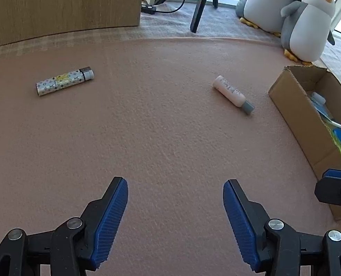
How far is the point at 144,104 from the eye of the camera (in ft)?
0.89

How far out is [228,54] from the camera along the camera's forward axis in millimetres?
381

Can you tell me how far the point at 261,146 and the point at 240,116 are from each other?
0.05 metres

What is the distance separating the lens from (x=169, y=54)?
34.0 centimetres

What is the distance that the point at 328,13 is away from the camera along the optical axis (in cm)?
34.1

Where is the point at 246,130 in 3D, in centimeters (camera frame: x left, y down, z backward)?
(-10.7, -1.0, -28.7)

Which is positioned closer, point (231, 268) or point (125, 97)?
point (231, 268)

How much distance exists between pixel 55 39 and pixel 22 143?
21.2 centimetres

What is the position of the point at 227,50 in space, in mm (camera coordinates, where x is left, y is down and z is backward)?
(-112, -172, -386)

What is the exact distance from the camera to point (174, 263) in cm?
18.1

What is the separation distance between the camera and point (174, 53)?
13.54 inches

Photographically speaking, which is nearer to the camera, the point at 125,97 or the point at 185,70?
the point at 125,97

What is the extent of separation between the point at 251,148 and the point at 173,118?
11.2 centimetres

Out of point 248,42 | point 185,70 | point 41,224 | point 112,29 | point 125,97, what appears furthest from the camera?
point 248,42

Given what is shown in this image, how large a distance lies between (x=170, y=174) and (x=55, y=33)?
0.32 metres

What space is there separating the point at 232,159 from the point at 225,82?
0.12 metres

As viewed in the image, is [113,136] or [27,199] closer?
[27,199]

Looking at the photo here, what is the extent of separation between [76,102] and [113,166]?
100 mm

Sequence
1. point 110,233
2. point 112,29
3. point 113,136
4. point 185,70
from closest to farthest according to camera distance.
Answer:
point 110,233 < point 113,136 < point 185,70 < point 112,29

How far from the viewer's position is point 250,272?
18.6 centimetres

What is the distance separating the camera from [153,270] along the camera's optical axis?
0.17 meters

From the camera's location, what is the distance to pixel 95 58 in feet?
0.98

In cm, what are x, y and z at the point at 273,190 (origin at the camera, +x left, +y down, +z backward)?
(-13.0, 6.9, -24.5)
